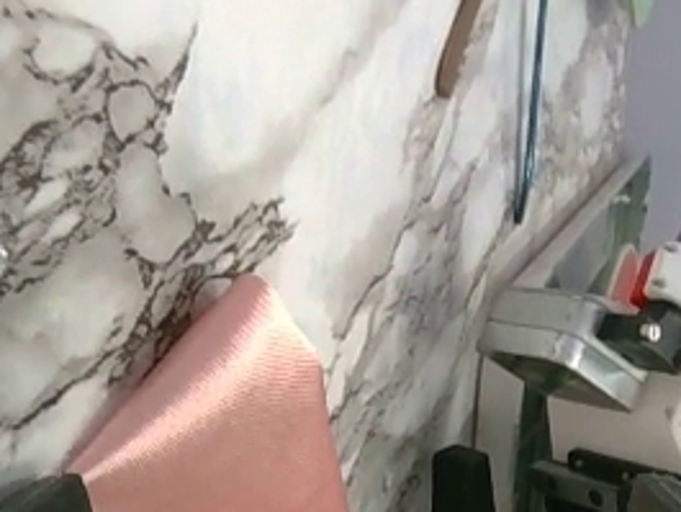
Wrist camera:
How far from the spot at (443, 389) is the spot at (337, 194)? Use meters. Roughly 0.136 m.
Which is closest to the camera between the spot at (127, 189) and the spot at (448, 302)? The spot at (127, 189).
What is the Euclidean distance between the spot at (127, 189) and the spot at (448, 302)? Use meters. Roughly 0.203 m.
